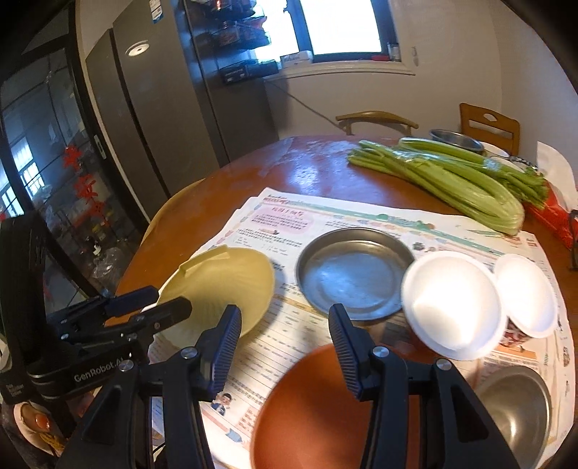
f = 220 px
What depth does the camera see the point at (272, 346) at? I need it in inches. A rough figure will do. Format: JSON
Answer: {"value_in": 8}
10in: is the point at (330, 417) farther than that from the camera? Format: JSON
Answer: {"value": false}
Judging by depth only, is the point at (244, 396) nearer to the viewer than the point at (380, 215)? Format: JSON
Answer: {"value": true}
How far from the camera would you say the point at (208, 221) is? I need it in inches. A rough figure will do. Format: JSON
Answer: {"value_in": 16}
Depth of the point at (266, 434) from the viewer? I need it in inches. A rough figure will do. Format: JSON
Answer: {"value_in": 5}
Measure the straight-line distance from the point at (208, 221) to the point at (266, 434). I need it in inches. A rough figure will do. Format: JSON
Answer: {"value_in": 14}
